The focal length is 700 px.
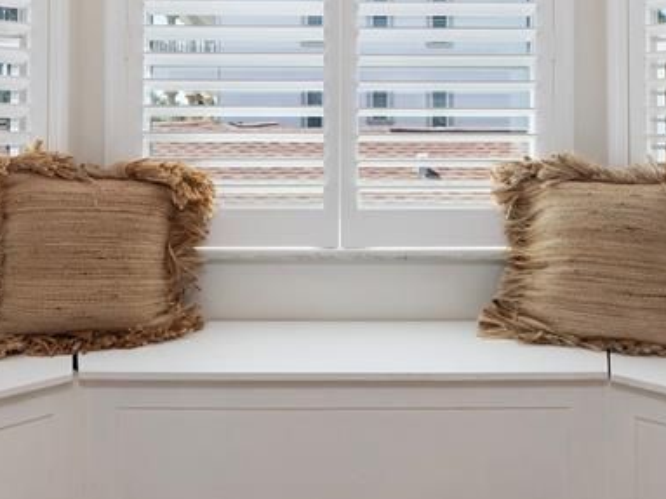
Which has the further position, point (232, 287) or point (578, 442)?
point (232, 287)

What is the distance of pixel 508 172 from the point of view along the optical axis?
2237 mm

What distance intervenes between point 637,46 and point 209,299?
163 cm

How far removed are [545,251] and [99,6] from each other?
5.43 feet

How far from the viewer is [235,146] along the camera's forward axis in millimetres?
2323

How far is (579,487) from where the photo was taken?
1.99 metres

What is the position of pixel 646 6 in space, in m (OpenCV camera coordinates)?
(1.02, -0.79, 2.13)

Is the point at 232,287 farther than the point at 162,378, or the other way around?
the point at 232,287

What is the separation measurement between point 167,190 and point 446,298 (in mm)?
975

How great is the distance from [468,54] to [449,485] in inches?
50.9

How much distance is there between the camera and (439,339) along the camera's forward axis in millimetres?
2193

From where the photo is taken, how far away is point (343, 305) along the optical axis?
2.40 metres

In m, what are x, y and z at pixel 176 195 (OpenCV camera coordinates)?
(-0.48, -0.18, 2.17)

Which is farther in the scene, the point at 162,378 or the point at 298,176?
the point at 298,176

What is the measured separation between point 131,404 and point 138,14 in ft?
4.00

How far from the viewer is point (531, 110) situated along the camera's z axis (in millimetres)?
2272

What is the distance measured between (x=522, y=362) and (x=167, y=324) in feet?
3.39

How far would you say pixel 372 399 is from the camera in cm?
195

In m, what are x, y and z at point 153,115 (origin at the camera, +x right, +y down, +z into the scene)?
(-0.60, -0.46, 2.30)

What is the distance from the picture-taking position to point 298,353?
6.81 ft

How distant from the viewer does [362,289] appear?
7.84 feet
